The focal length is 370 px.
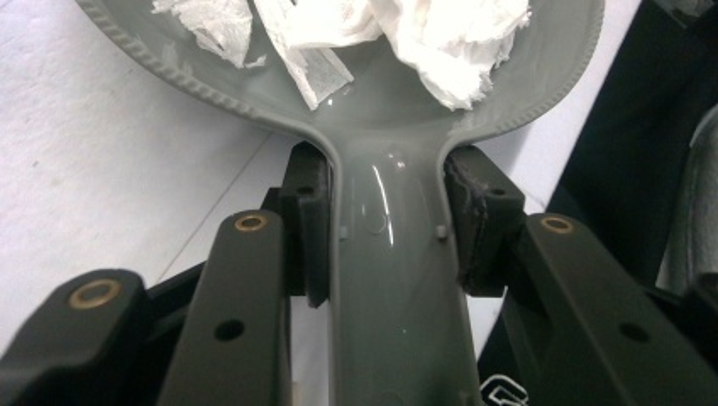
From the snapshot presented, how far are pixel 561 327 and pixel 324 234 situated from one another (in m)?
0.050

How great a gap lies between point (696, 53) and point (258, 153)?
41.3cm

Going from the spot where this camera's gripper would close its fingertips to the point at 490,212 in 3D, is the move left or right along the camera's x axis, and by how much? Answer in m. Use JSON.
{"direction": "right", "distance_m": 0.024}

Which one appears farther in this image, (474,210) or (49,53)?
(49,53)

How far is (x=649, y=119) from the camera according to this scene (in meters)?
0.296

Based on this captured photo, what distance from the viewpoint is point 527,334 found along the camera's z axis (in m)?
0.075

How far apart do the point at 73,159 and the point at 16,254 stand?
3.1 cm

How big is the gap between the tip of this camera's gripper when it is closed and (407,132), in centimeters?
2.2

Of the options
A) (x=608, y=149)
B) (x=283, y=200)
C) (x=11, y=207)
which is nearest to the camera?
(x=283, y=200)

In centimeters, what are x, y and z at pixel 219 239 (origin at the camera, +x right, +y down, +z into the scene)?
(-2.8, 0.7, 7.3)

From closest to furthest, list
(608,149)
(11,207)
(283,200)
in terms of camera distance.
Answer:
(283,200) → (11,207) → (608,149)

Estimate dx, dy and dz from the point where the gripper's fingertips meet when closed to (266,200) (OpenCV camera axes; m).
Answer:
(-0.029, 0.004, -0.012)

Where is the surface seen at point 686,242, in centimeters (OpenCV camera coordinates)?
(21.1, 2.5, 23.5)

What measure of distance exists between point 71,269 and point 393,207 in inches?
3.79

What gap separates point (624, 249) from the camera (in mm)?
258

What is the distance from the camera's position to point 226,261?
0.067m

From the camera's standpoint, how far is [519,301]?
0.080 meters

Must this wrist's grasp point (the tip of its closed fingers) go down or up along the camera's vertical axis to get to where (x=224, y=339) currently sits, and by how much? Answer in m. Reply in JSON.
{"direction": "down", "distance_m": 0.025}

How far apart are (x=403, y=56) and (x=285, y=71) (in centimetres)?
3.9

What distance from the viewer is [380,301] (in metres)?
0.088

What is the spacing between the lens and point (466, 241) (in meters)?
0.087

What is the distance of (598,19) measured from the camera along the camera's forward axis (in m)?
0.124

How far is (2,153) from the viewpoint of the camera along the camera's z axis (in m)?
0.110

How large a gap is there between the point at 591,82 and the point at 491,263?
134 millimetres

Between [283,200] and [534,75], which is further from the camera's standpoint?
[534,75]

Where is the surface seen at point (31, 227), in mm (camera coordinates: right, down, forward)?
(-97, 7, 108)
